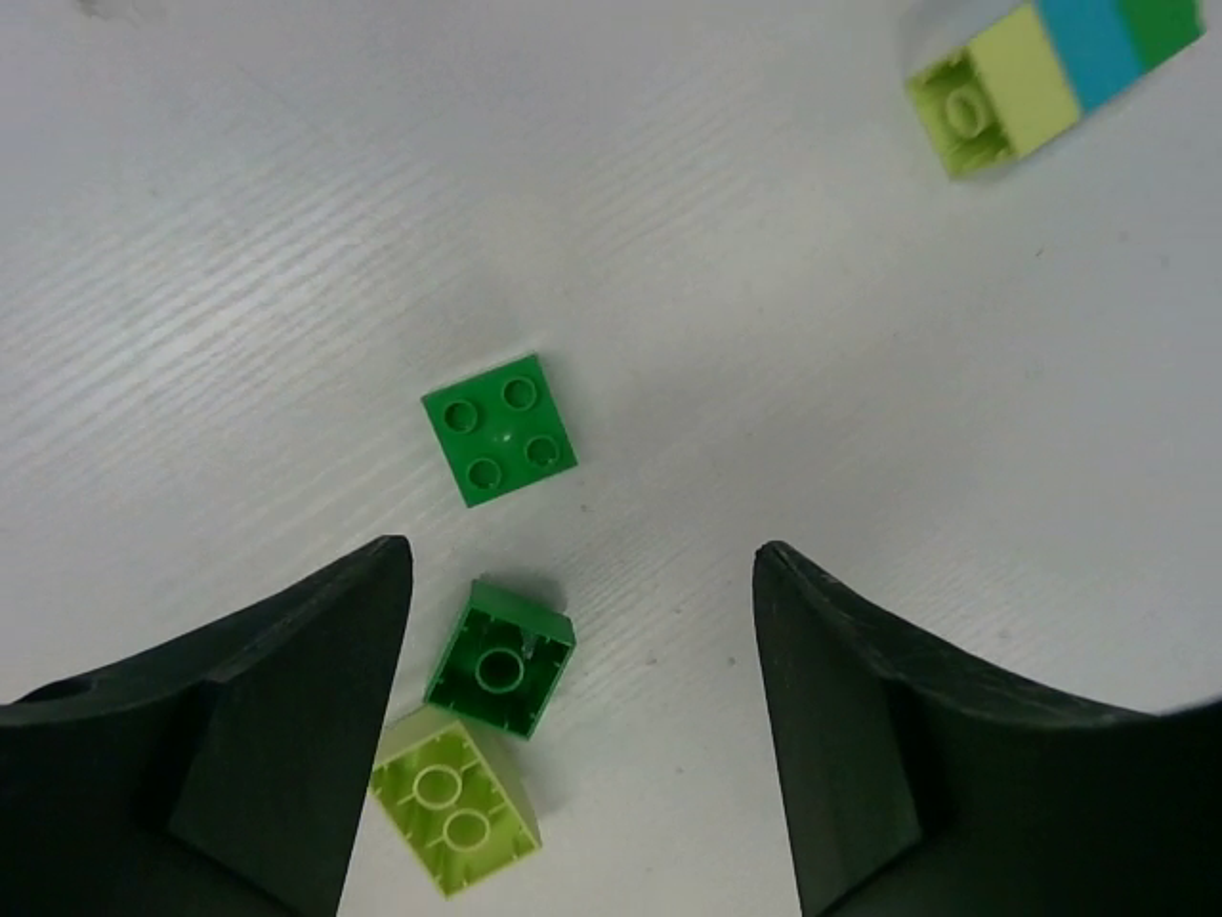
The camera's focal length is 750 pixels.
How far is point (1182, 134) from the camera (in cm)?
22.2
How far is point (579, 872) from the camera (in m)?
0.24
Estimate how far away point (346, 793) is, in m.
0.11
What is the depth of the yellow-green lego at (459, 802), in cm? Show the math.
Physical size ~ 5.0 cm
Edges: (403, 718), (501, 866)
Size in pixels = sqrt((501 - 403)**2 + (866 - 718)**2) = 178 px
Distance from the camera = focal length * physical size / size in pixels = 750 * 5.0 / 178 = 21.1 cm
